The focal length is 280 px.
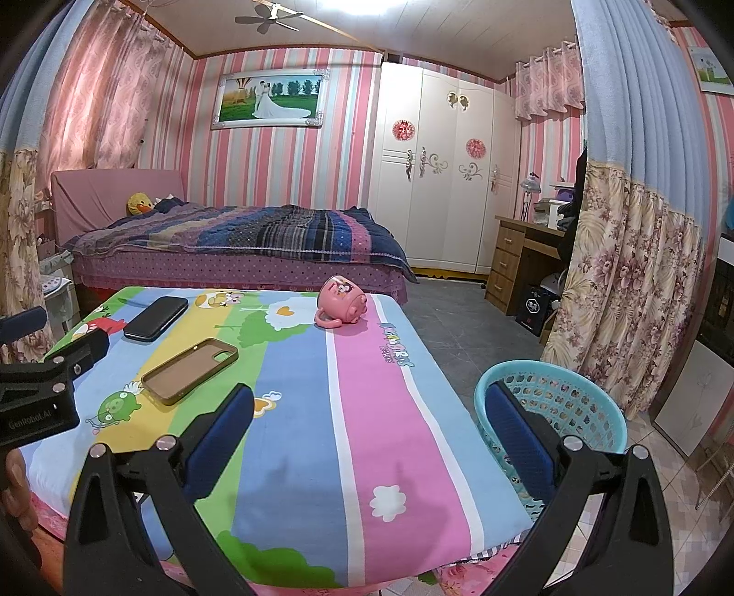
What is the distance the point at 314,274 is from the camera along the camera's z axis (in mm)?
1242

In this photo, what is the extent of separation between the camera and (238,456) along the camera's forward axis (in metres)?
0.227

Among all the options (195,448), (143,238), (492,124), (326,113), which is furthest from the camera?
(326,113)

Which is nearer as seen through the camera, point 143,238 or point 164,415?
point 164,415

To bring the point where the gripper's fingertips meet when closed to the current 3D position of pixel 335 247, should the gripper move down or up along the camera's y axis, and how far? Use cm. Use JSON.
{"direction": "up", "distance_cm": 27.1}

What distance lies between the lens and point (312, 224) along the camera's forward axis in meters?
1.463

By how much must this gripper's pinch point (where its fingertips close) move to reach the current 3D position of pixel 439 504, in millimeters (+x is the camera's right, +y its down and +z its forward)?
(63, 146, 71)

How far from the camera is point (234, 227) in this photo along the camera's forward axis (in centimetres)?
129.1

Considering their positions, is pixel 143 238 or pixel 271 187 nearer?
pixel 143 238

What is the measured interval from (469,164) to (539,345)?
6.066ft

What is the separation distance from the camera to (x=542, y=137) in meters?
2.059

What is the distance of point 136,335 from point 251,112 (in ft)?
10.454

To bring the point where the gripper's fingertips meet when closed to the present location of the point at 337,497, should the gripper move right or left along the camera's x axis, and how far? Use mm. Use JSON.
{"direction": "left", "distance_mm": 28}

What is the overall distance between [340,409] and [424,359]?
176 millimetres

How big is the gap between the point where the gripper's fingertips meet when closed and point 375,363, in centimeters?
28.6

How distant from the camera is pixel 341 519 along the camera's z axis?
7.25 inches

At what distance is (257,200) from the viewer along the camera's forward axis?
2897 mm

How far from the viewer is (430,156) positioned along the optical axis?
2382 mm

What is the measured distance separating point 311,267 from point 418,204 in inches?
65.97

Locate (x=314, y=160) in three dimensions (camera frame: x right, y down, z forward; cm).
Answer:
(-59.7, -155.3, 282.1)

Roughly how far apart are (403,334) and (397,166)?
229.3cm

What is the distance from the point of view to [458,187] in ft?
8.238

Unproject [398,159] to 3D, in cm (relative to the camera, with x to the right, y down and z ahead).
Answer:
(28.0, -130.4, 236.4)

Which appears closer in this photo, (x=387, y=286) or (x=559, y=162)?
(x=387, y=286)

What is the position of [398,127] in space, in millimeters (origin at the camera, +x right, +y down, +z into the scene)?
(281, -1608, 2254)

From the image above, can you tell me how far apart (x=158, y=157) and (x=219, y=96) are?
3.321ft

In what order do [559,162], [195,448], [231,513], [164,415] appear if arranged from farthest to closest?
[559,162] → [164,415] → [231,513] → [195,448]
